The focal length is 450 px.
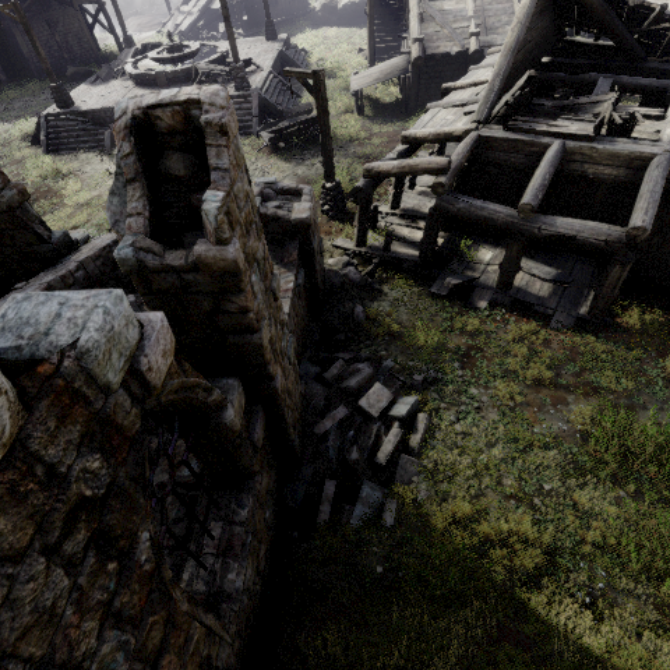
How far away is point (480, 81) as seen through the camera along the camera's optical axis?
15.4 m

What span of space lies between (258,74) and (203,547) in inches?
1018

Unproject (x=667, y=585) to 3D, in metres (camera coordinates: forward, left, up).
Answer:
(6.27, -4.60, -3.45)

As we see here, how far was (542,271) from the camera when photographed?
1240 cm

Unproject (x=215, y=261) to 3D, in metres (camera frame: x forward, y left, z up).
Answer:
(4.74, 1.27, 0.79)

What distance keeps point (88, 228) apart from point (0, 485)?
18181 mm

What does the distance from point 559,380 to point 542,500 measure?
119 inches

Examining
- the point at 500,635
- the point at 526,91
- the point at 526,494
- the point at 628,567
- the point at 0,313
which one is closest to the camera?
the point at 0,313

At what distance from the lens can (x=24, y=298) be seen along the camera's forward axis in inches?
123

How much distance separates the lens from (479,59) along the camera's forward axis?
20.9 m

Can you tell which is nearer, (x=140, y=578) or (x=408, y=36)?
(x=140, y=578)

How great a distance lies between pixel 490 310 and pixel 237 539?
865 centimetres

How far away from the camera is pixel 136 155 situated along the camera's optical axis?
190 inches

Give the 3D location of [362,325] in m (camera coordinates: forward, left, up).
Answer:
(11.76, -0.72, 0.25)

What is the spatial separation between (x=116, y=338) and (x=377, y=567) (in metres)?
5.71

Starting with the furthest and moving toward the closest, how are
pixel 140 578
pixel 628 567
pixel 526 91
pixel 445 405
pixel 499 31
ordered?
1. pixel 499 31
2. pixel 526 91
3. pixel 445 405
4. pixel 628 567
5. pixel 140 578

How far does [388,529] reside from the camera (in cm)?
735

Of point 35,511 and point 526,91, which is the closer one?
point 35,511

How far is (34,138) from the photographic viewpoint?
80.8 ft

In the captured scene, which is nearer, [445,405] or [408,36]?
[445,405]

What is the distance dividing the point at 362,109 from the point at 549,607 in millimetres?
22384

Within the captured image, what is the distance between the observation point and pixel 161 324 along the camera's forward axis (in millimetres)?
3558

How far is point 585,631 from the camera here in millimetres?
5913
